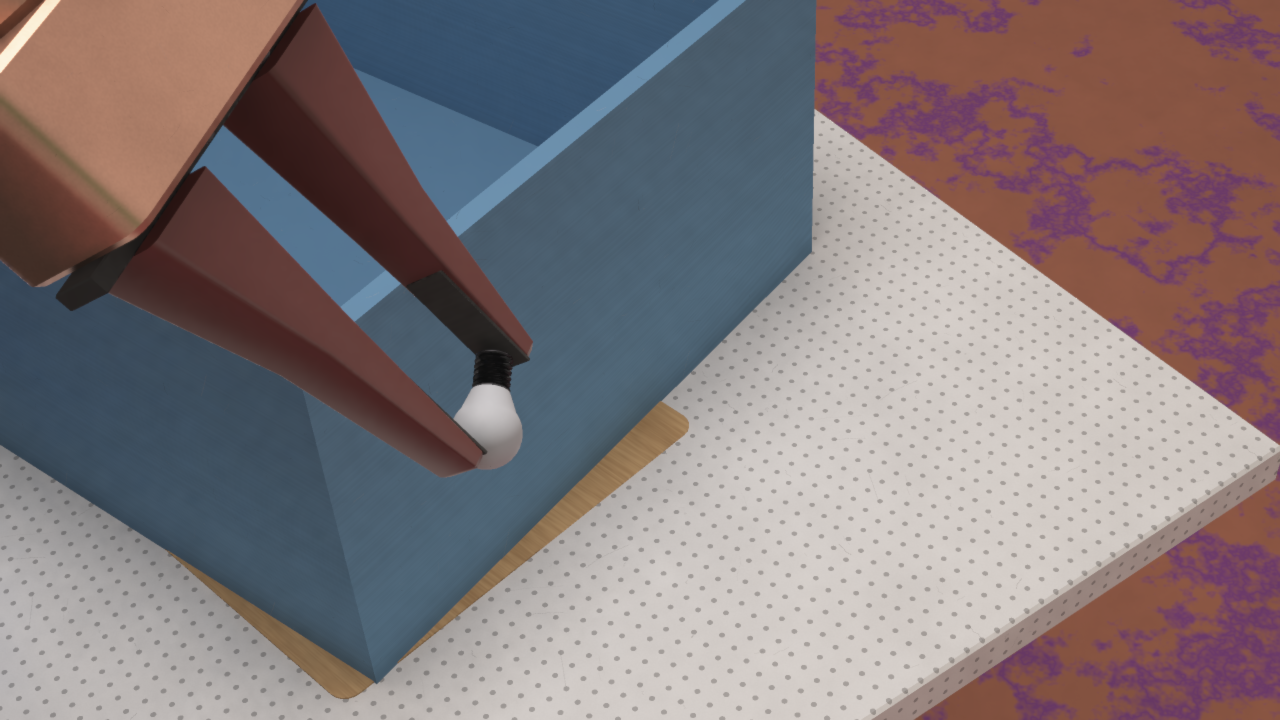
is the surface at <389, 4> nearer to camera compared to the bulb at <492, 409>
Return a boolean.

false

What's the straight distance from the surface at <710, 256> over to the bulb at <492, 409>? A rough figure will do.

approximately 0.50 meters

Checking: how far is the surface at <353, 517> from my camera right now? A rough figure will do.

approximately 0.84 meters

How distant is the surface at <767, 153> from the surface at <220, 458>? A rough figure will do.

approximately 0.36 meters

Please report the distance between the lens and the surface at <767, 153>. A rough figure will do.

approximately 1.03 meters

